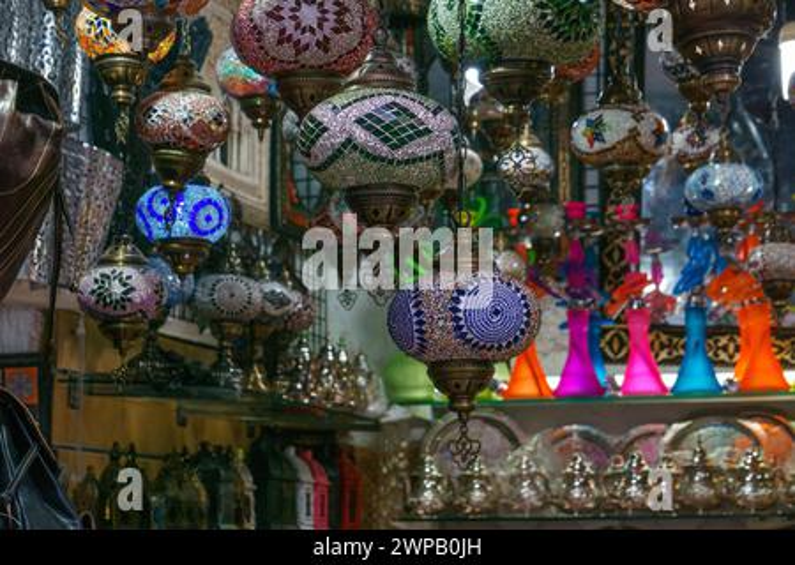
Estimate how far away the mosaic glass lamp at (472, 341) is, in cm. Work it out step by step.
Edge pixels: (431, 382), (528, 287)
Physical size ≈ 26.1 cm
Size in the image = sqrt((528 - 431)^2 + (382 - 287)^2) = 136 px
Focal length ≈ 1740 px
Distance from the camera = focal length * physical size / size in the image = 1740 * 26.1 / 136 = 333.9 cm
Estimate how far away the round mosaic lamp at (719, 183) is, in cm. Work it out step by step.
Edge pixels: (735, 152), (688, 205)
Physical size ≈ 20.9 cm
Size in the image = sqrt((735 - 688)^2 + (205 - 152)^2) = 71 px
Distance from the camera = focal length * physical size / size in the image = 1740 * 20.9 / 71 = 512.2 cm
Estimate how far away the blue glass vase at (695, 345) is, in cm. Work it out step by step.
Edge pixels: (695, 303), (696, 394)
Physical size ≈ 35.9 cm
Size in the image = sqrt((696 - 695)^2 + (394 - 303)^2) = 91 px
Distance from the camera = focal length * physical size / size in the image = 1740 * 35.9 / 91 = 686.4 cm
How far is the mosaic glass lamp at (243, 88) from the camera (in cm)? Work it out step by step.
Edge pixels: (221, 52), (272, 121)
Physical size ≈ 21.1 cm
Size in the image = sqrt((272 - 221)^2 + (121 - 52)^2) = 86 px
Distance from the camera = focal length * physical size / size in the image = 1740 * 21.1 / 86 = 426.9 cm
